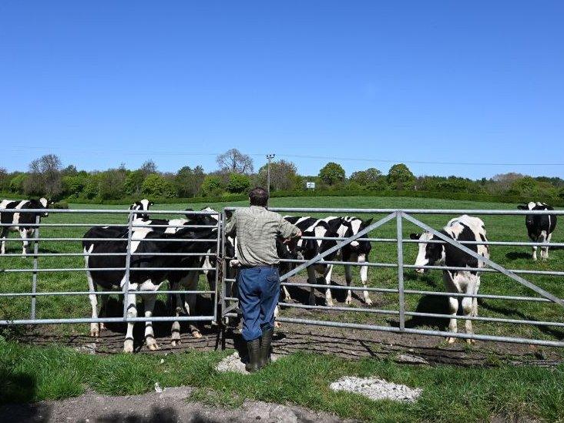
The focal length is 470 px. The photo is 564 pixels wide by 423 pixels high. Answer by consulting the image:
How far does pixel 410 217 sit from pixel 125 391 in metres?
4.00

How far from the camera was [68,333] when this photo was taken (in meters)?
7.63

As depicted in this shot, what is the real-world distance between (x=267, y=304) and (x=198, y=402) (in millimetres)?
1543

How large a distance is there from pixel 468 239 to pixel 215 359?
5.45 meters

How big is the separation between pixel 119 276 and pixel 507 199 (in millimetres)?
55748

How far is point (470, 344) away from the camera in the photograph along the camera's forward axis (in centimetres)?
717

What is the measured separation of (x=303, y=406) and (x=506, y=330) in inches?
186

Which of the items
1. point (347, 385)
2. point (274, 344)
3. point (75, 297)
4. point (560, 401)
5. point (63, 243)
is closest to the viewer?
point (560, 401)

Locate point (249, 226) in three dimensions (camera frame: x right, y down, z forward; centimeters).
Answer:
(-42, 19, 600)

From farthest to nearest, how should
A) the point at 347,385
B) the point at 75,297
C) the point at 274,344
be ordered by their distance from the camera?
the point at 75,297 → the point at 274,344 → the point at 347,385

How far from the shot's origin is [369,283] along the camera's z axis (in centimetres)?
1216

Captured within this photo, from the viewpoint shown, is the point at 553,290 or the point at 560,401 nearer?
the point at 560,401

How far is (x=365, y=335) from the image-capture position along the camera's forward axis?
25.0 ft

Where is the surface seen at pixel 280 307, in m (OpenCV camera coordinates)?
(-0.04, 1.96, 9.64)

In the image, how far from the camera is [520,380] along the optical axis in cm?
501

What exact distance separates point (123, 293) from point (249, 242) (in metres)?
2.20

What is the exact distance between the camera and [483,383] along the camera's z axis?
501 cm

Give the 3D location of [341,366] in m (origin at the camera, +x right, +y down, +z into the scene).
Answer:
(0.74, 1.92, 5.87)

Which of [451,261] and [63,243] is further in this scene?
[63,243]

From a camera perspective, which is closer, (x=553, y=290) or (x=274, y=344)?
(x=274, y=344)

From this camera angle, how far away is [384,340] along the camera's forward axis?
732cm

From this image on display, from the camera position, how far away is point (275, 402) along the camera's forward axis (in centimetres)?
488

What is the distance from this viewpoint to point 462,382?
513cm
